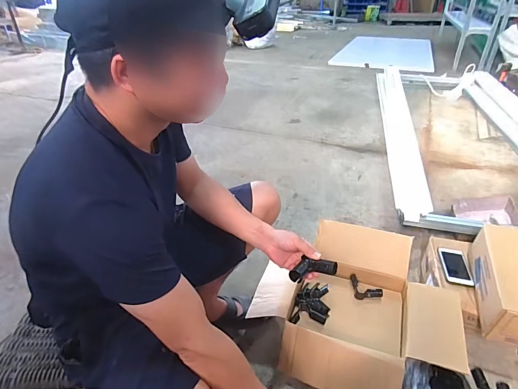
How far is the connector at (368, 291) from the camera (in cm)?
107.2
